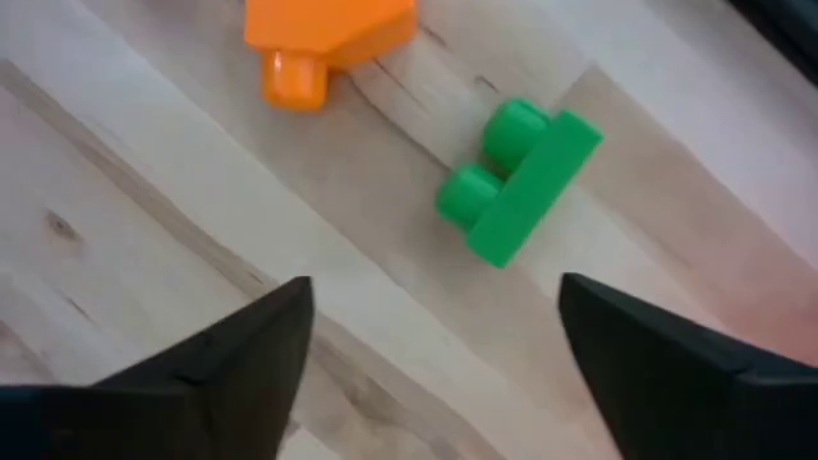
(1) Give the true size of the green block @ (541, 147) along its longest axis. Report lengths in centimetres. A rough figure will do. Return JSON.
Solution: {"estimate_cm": 6}
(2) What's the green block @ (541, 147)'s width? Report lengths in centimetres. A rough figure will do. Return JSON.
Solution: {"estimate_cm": 4}
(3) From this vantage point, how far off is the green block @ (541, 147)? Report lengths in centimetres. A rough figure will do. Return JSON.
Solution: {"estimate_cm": 16}
